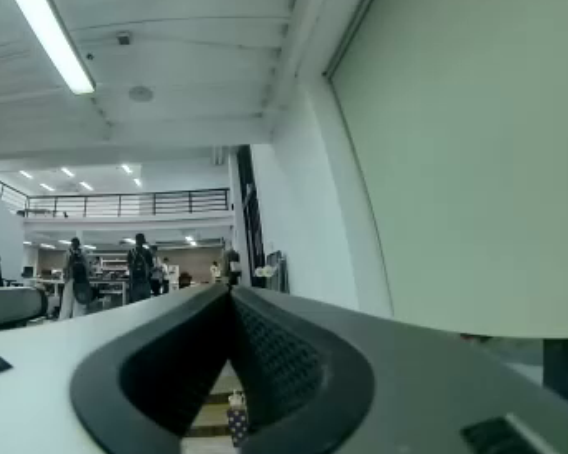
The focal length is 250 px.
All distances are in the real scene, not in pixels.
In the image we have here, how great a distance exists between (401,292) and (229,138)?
207.9 cm

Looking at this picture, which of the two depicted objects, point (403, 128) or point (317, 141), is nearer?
point (403, 128)

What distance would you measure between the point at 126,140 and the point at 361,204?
2.31 m

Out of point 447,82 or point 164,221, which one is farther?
point 164,221

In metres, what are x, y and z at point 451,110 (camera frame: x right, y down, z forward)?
(0.662, -0.402, 0.837)

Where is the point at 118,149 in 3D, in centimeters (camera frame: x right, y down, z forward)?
(-180.1, -78.2, 225.5)

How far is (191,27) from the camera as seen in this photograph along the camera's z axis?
1217mm

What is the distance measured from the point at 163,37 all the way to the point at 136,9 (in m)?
0.28

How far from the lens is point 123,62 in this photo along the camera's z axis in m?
1.34

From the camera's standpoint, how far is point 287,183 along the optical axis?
2.30 meters

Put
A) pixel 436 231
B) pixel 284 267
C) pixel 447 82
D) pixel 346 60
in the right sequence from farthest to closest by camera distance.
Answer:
pixel 284 267 > pixel 346 60 > pixel 436 231 > pixel 447 82

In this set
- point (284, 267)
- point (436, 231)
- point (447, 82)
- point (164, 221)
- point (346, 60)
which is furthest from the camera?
point (164, 221)

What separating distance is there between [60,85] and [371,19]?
2.42 metres

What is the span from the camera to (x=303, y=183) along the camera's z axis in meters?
1.92

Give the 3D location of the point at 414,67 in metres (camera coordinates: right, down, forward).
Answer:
(0.610, -0.654, 0.926)

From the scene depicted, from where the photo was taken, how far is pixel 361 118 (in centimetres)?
140.1

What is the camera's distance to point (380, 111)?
123.6cm

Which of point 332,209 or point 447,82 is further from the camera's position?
point 332,209

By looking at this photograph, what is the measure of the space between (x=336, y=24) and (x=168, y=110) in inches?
67.74

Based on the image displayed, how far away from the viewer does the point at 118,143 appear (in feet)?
6.98

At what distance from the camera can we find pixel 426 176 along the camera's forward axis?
1055mm

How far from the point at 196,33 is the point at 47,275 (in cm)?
467.2

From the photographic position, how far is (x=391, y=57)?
1.03 metres
